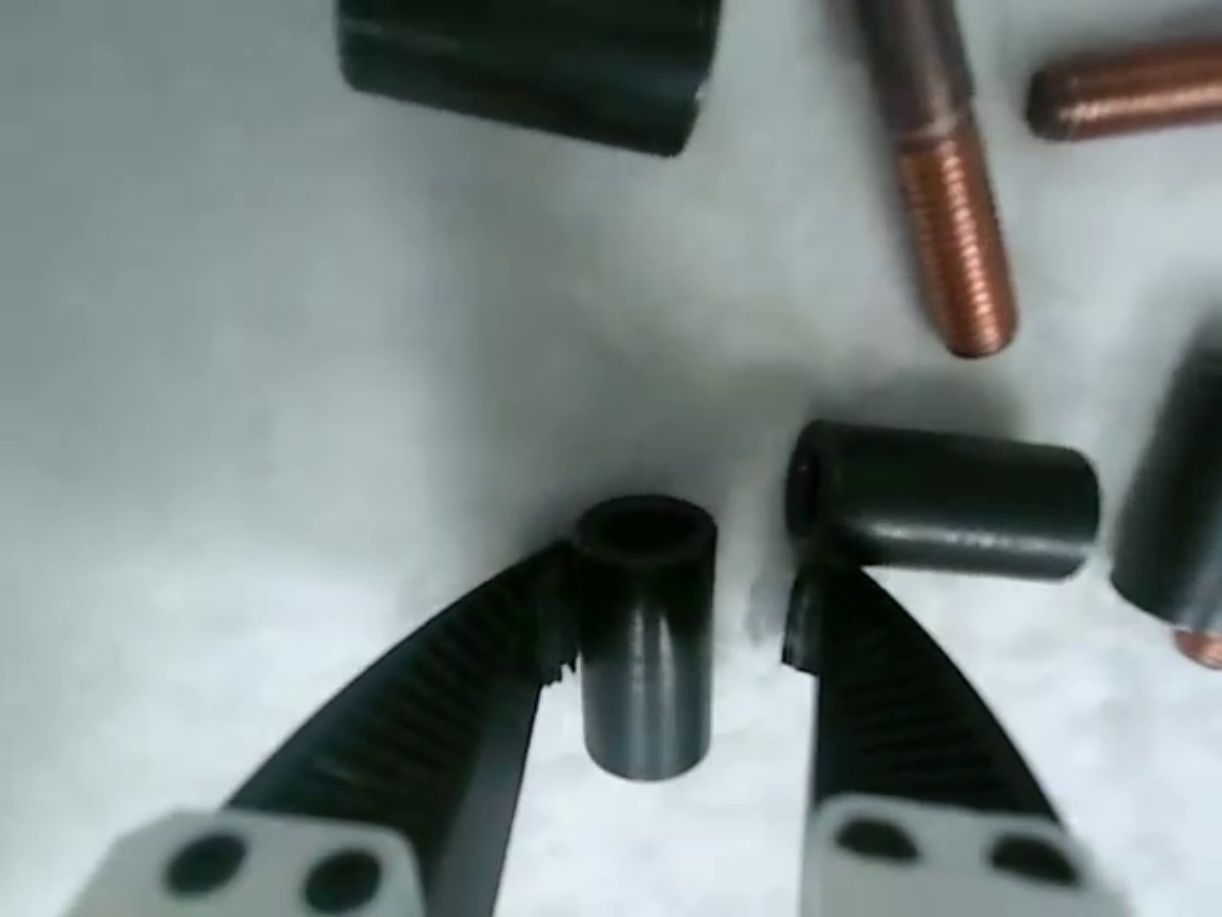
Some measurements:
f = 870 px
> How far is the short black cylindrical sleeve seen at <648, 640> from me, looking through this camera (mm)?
approximately 103 mm
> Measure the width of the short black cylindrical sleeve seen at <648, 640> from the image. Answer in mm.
approximately 16 mm
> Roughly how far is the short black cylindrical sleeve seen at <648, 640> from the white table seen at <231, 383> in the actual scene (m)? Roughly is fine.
approximately 0.06 m
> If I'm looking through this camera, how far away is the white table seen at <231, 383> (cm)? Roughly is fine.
approximately 10 cm
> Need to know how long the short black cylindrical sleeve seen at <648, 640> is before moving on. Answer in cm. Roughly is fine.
approximately 4 cm
